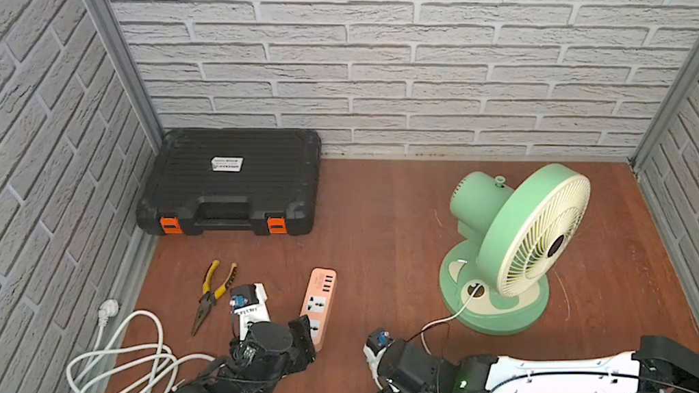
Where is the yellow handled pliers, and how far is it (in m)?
(204, 307), 0.962 m
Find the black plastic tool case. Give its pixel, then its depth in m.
(211, 178), 1.095 m
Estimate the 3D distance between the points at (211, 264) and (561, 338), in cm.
70.7
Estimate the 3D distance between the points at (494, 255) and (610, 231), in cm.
49.3
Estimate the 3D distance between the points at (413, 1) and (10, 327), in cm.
87.1
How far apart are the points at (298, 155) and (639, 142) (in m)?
0.830
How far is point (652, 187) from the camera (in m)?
1.235
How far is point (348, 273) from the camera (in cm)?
102.7
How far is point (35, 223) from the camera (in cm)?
79.2
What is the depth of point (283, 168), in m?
1.107
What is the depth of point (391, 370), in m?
0.651
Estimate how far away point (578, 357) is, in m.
0.918
